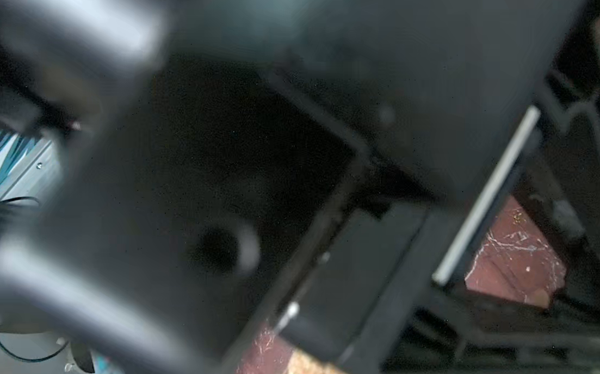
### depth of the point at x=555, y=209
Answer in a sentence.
The camera is separated from the point at x=555, y=209 by 3.0 inches.

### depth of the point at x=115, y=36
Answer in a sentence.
The camera is separated from the point at x=115, y=36 by 1.8 inches.

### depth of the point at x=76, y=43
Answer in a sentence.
The camera is separated from the point at x=76, y=43 by 1.9 inches.

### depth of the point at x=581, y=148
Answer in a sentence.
The camera is separated from the point at x=581, y=148 by 2.3 inches.

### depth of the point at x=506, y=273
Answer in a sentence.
The camera is separated from the point at x=506, y=273 by 9.7 inches.

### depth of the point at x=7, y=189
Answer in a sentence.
The camera is separated from the point at x=7, y=189 by 25.4 inches.

